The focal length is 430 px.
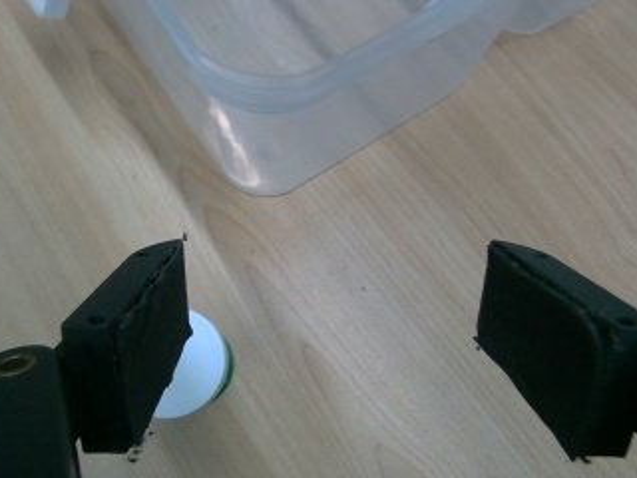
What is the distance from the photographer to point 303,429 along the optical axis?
0.206 m

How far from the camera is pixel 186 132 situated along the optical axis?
0.247 meters

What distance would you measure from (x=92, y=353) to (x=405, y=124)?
0.780 ft

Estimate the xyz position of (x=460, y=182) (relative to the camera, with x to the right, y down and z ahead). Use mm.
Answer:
(83, -33, 259)

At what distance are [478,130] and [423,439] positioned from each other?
0.595ft

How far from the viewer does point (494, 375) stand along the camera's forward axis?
226mm

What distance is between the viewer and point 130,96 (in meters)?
0.250

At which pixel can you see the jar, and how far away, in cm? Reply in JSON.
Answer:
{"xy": [200, 369], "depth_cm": 15.8}

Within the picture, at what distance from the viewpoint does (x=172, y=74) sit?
25.5 centimetres

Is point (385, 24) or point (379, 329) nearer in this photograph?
point (379, 329)

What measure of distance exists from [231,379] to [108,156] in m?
0.140

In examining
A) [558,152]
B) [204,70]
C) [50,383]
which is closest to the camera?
[50,383]

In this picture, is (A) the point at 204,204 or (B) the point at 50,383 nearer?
(B) the point at 50,383

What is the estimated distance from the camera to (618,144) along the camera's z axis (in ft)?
0.926

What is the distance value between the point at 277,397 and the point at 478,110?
20.9 cm

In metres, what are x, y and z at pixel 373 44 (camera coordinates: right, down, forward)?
(0.020, -0.071, 0.160)

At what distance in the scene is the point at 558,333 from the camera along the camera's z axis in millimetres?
76

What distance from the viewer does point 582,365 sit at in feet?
0.234
